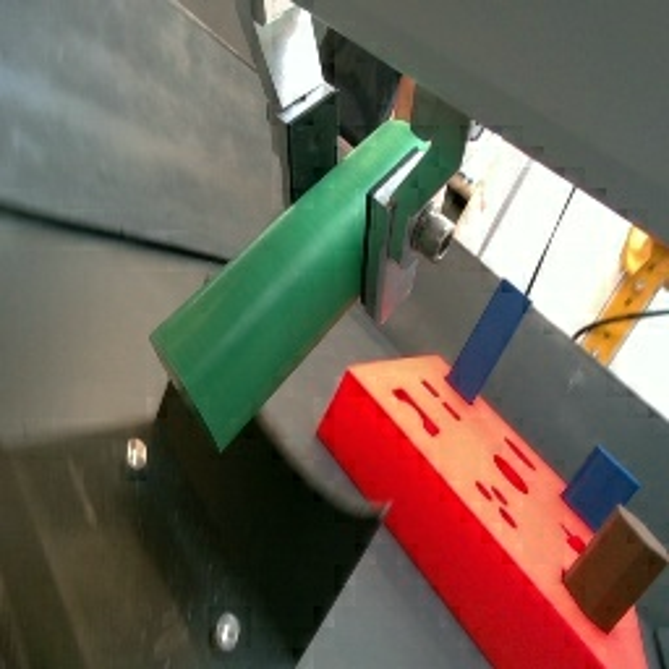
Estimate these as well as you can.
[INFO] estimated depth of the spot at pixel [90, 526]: 16.0 cm.
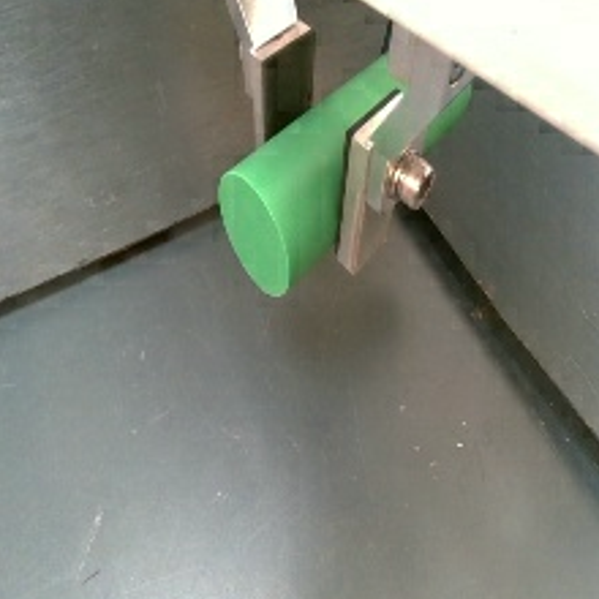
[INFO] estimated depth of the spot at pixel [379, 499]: 16.0 cm.
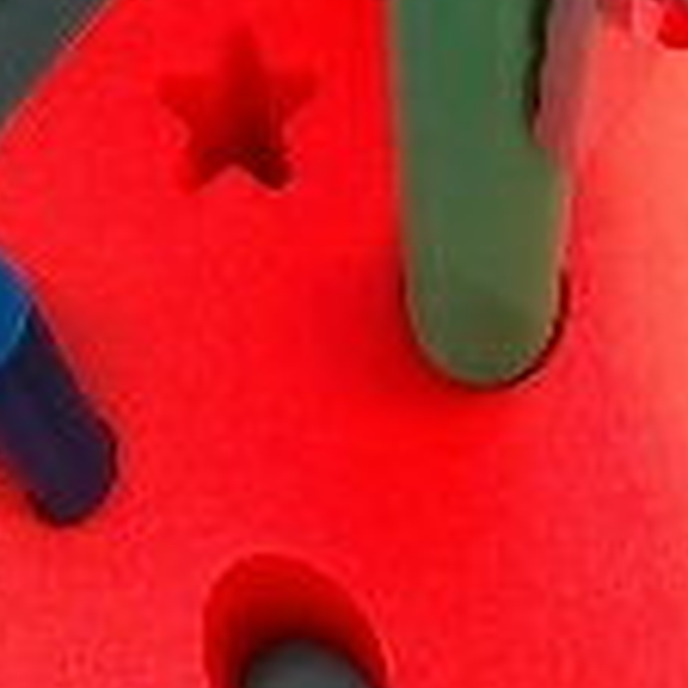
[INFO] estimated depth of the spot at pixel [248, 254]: 21.0 cm.
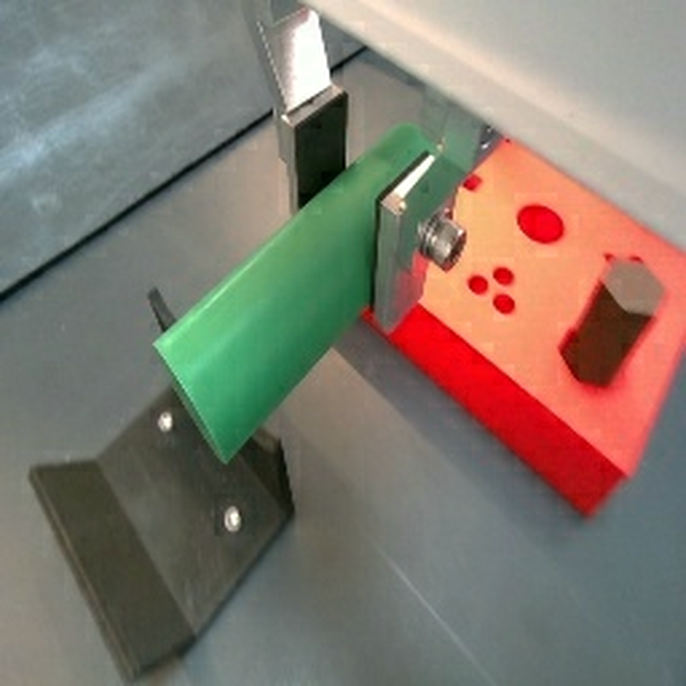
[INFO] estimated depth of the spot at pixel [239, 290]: 12.1 cm.
